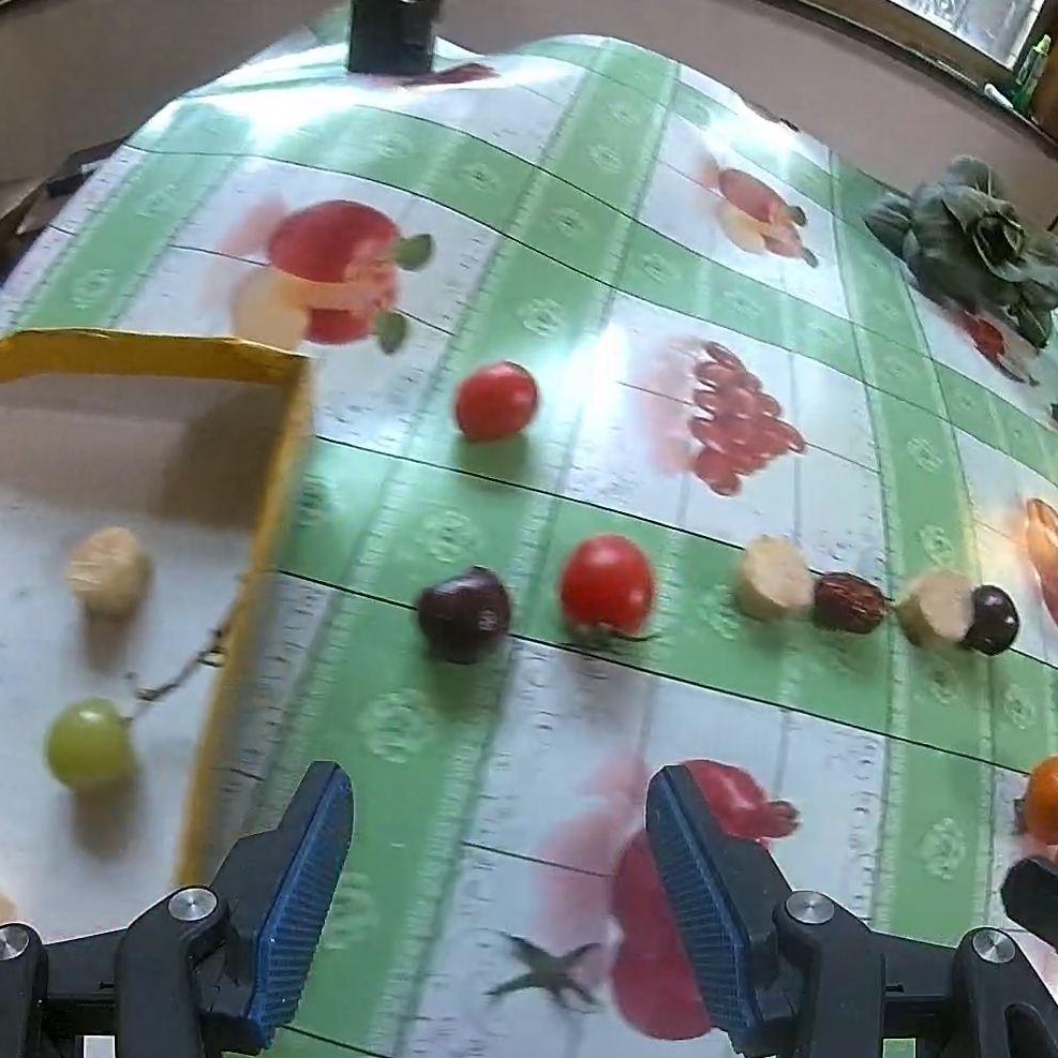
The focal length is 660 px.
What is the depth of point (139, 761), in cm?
17.5
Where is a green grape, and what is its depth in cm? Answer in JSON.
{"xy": [88, 744], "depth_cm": 15.5}
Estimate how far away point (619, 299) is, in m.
0.290
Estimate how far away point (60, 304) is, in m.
0.224
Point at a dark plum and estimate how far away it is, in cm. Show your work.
Position in the image: (465, 615)
Endpoints: (423, 637), (510, 599)
Span in pixels = √((510 - 423)² + (637 - 599)²) = 95 px
Physical span ≈ 2.8 cm
Depth = focal length × physical span / span in pixels = 660 × 2.8 / 95 = 19.5 cm
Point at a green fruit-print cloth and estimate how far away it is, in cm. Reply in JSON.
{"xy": [720, 192], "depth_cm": 33.5}
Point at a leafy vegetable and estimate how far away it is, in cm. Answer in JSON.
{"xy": [978, 240], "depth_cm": 31.8}
